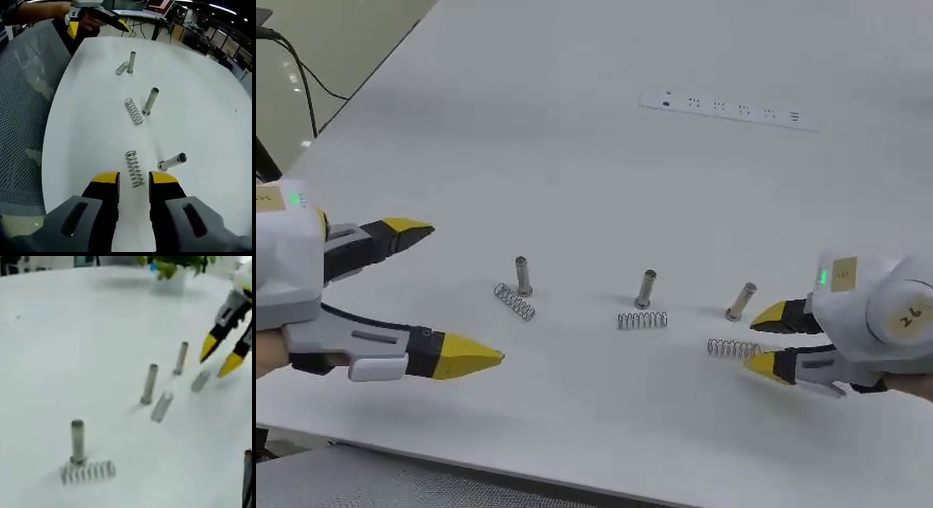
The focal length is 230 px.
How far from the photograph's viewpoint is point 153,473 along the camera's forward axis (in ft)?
0.730

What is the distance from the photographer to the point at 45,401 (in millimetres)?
289

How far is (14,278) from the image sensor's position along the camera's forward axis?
90.7cm

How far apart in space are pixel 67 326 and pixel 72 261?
296.9 centimetres

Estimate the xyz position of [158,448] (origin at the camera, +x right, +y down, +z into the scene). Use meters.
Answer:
(0.037, 0.077, 0.250)

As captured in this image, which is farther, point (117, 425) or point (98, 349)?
point (98, 349)

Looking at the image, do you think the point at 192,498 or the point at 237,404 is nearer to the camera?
the point at 192,498

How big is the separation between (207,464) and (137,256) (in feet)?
2.906

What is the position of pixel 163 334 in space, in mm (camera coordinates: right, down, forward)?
(88, -109, 512)

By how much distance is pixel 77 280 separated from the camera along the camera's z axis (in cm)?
92.0

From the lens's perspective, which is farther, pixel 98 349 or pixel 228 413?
pixel 98 349

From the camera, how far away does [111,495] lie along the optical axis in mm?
197

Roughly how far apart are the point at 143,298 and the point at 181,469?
65.6 cm

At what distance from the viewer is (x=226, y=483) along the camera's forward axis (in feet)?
0.698

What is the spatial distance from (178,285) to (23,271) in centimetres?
240.5

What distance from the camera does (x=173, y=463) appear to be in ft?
0.768

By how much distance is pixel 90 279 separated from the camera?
0.966 metres

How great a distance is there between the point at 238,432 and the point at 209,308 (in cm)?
60.5

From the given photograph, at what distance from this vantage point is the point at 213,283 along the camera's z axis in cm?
131.9

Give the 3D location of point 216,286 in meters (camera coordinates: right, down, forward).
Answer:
(0.558, -0.563, 1.213)

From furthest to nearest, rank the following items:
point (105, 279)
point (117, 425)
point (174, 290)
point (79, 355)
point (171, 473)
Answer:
point (105, 279) > point (174, 290) > point (79, 355) > point (117, 425) > point (171, 473)

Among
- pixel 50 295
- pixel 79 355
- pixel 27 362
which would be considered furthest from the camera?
pixel 50 295

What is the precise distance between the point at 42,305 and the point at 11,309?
9.3 cm
